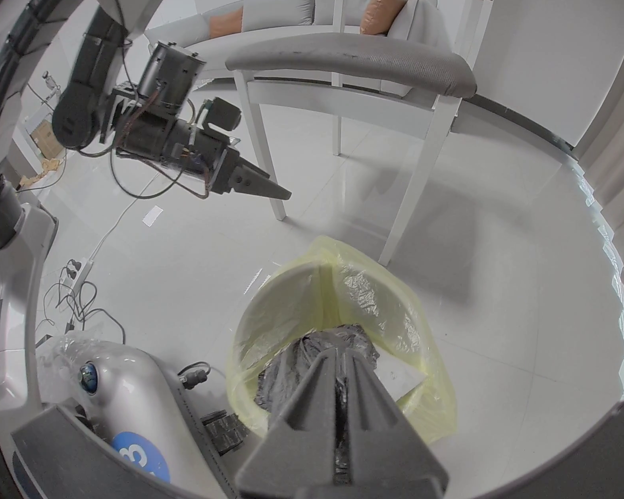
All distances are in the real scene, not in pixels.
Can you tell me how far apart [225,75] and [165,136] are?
1676 mm

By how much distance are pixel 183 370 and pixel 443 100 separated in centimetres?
70.3

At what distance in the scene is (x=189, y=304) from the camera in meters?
0.513

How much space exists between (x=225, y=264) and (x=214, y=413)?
37.0cm

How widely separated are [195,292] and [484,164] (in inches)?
48.41

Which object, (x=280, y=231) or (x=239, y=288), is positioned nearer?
(x=239, y=288)

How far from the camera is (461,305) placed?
43.2 cm

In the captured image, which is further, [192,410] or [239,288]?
[239,288]

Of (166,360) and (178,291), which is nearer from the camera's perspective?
(166,360)

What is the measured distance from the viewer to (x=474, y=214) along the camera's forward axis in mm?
567

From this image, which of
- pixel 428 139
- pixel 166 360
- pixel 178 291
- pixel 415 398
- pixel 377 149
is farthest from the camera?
pixel 377 149

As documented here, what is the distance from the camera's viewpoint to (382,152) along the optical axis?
76.5 cm

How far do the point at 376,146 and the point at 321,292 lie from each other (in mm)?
748

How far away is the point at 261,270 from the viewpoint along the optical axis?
54.4 cm

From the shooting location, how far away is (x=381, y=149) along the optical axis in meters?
0.777

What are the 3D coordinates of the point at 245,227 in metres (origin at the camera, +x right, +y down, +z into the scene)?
(-0.205, -0.068, 0.625)

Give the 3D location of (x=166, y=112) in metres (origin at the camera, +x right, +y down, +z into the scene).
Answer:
(-0.147, -0.131, 0.159)

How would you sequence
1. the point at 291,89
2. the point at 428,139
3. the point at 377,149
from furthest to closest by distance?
the point at 377,149
the point at 291,89
the point at 428,139

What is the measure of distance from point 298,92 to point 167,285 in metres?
0.600

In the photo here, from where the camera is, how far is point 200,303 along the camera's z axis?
512 mm

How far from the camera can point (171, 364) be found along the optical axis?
0.435 metres

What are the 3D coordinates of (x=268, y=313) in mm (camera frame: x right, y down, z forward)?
(-57, 81, 258)

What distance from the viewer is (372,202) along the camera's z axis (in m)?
0.627
